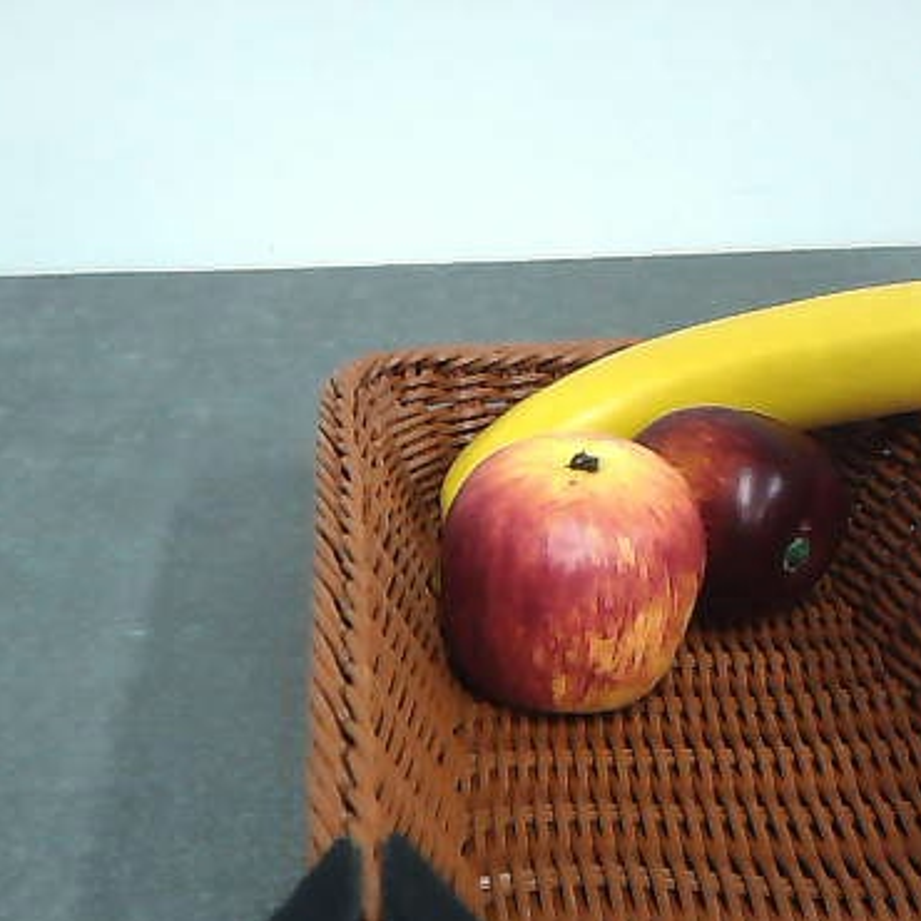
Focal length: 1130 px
(1) Quick check: width of the red apple @ (571, 536) in cm? No need to be exact. Digits only.
Solution: 7
(2) closer to camera: the red apple @ (571, 536) or the yellow banana?
Solution: red apple
(3) I need the actual distance from the woven brown basket @ (837, 877) to the yellow banana @ (897, 347), not the on-screen one. (in cm) No need to be exact. Digits only.
Solution: 16
